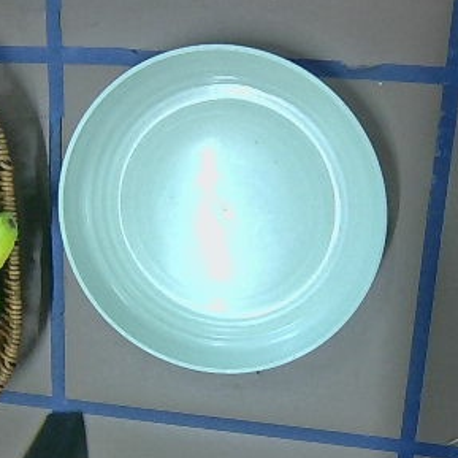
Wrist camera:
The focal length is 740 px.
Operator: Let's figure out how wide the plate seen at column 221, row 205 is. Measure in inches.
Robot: Approx. 7.7 in
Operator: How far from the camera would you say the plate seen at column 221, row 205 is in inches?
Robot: Approx. 17.8 in
